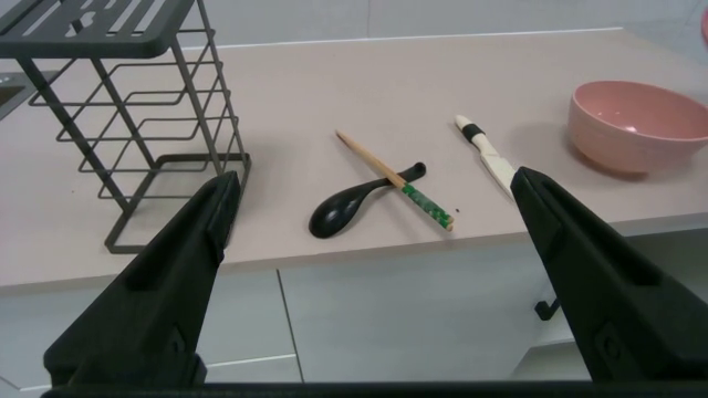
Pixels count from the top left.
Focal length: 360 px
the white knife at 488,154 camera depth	456 mm.
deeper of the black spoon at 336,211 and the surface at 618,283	The black spoon at 336,211.
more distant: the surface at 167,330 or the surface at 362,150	The surface at 362,150.
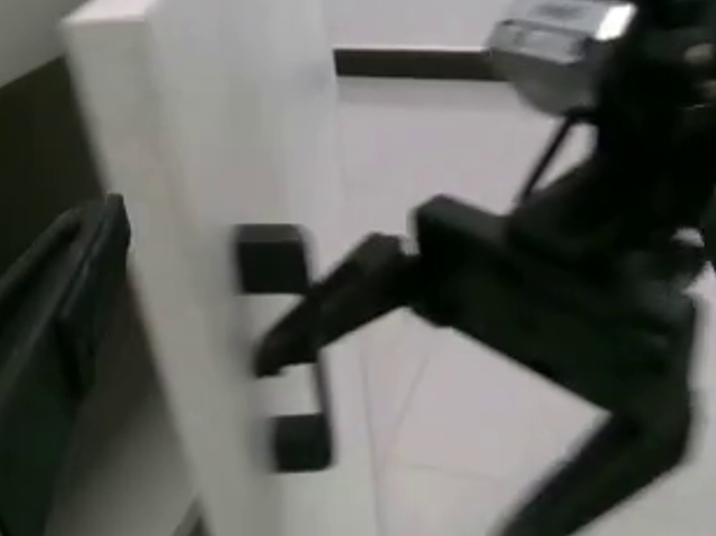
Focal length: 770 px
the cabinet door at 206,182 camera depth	200 mm.
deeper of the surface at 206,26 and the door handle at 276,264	The door handle at 276,264.
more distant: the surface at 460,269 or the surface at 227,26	The surface at 460,269.
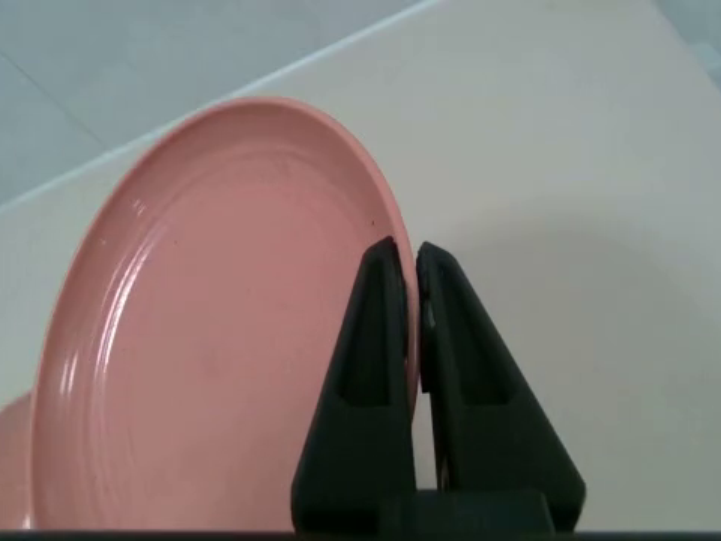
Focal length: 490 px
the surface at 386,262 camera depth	112 mm.
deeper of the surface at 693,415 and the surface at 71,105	The surface at 71,105.
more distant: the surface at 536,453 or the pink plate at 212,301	The pink plate at 212,301.
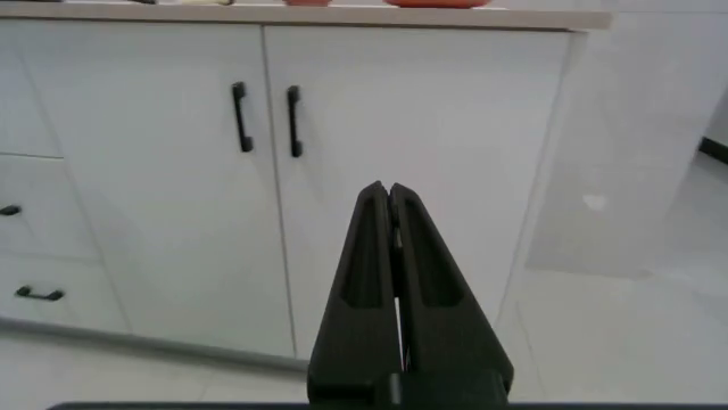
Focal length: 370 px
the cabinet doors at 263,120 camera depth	552 mm.
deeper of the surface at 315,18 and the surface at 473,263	The surface at 473,263.
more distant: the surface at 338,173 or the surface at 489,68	The surface at 338,173.
